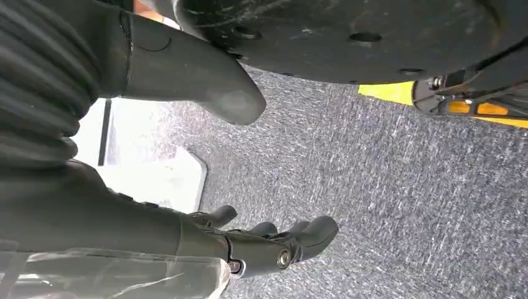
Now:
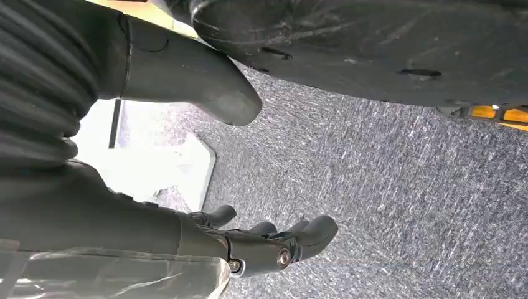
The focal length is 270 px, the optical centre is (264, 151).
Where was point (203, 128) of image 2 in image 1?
[193, 141]
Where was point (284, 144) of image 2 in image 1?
[273, 152]
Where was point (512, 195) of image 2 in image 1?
[492, 185]
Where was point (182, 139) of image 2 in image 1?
[172, 154]
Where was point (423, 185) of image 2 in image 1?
[410, 182]
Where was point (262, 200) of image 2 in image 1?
[255, 208]
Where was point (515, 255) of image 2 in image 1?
[500, 242]
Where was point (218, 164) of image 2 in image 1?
[210, 176]
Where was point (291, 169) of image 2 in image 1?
[282, 176]
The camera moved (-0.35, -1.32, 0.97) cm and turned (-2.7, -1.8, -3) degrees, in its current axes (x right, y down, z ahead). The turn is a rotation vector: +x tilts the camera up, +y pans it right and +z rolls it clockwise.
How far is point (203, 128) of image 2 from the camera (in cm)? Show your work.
Match in image 1: (193, 141)
Lens distortion: small
Corrected for the turn = (193, 141) rotated by (2.7, 1.8, 3) degrees = (203, 125)
Shift in y = 125 - 128 = -3 px, too small to triangulate
Depth: about 105.0 cm
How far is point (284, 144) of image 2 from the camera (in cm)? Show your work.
Match in image 1: (273, 152)
Lens distortion: small
Corrected for the turn = (273, 152) rotated by (2.7, 1.8, 3) degrees = (282, 140)
Shift in y = 140 - 144 = -4 px, too small to triangulate
Depth: about 72.9 cm
